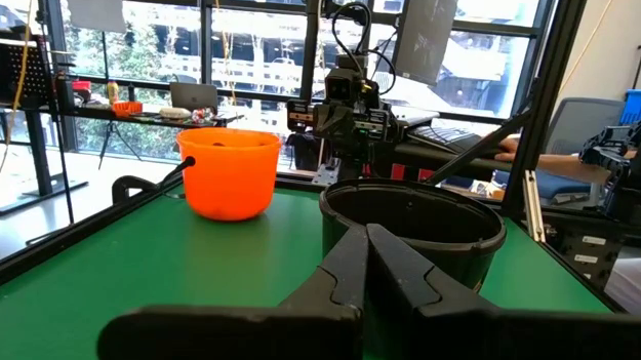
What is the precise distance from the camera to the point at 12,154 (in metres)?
3.130

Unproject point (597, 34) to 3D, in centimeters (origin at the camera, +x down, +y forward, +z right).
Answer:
(-117.9, 265.2, 224.2)

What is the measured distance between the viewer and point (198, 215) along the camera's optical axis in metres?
0.569

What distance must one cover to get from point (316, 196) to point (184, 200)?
26.5 centimetres

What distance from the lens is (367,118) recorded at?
559 mm

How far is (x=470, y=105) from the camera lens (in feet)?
10.708

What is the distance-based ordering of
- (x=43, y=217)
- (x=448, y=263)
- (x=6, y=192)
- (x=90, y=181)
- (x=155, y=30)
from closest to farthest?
(x=448, y=263) < (x=43, y=217) < (x=6, y=192) < (x=90, y=181) < (x=155, y=30)

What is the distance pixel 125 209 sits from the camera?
548 millimetres

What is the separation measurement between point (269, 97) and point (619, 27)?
2980mm

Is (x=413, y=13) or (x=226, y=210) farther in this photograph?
(x=413, y=13)

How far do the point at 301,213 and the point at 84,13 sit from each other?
3075mm

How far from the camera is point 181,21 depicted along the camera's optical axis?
124.70 inches

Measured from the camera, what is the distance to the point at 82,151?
3512 mm

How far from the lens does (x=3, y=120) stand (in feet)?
10.474

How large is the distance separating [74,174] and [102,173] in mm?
214

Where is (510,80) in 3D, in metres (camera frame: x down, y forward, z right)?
(-0.960, 3.172, 1.832)

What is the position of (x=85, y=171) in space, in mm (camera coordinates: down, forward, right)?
(-77, 3127, -2219)

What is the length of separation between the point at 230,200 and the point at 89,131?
12.229ft

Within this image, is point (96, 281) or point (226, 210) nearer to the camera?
point (96, 281)

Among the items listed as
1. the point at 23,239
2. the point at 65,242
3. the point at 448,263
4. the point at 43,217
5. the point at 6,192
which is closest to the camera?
the point at 448,263

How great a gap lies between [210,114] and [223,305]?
1970mm

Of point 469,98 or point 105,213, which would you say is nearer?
point 105,213

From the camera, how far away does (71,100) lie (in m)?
2.000
